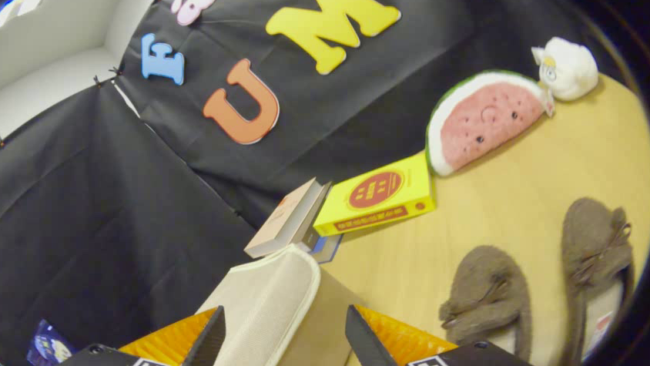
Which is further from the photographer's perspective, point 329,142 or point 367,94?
point 329,142

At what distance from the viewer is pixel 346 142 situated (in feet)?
2.794

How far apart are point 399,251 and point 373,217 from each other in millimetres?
109

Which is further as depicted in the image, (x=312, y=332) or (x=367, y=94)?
(x=367, y=94)

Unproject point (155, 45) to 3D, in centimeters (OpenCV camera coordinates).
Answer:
(-81.3, -83.0, 83.6)

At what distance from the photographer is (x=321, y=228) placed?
55.3 cm

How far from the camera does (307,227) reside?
0.589m

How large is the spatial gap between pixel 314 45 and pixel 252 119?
1.344 ft

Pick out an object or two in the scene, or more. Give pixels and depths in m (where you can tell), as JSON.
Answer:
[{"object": "small white plush", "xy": [567, 67]}, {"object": "yellow box", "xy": [377, 197], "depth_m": 0.512}, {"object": "leaning book", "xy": [289, 216], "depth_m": 0.621}]

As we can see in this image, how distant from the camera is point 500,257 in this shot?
23.4 centimetres

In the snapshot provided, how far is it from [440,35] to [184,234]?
4.372 feet

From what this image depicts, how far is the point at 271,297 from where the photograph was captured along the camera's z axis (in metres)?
0.220

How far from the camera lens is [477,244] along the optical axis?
29.1cm

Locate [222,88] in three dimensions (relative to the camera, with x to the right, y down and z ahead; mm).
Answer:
(-400, -449, 884)

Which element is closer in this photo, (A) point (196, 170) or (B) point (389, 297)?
(B) point (389, 297)

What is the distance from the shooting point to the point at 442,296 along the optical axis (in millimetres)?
255

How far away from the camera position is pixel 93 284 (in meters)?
0.618

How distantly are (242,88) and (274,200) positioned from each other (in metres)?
0.561
